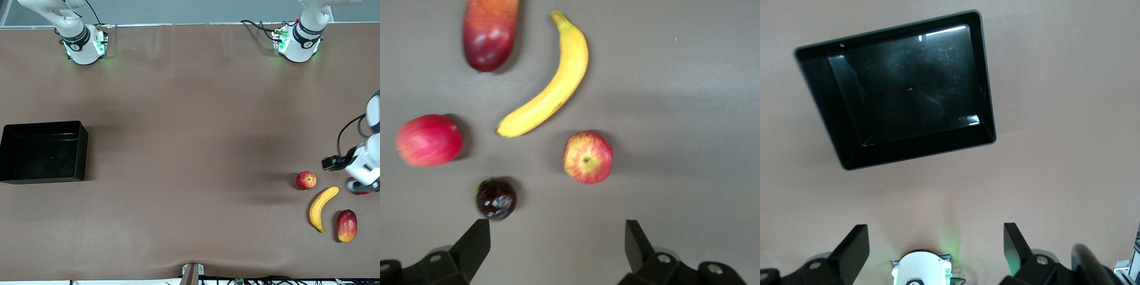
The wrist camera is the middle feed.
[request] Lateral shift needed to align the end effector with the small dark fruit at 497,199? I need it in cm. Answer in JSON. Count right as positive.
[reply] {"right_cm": -9.6}
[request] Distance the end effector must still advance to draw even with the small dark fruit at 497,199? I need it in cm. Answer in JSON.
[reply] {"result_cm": 16.0}
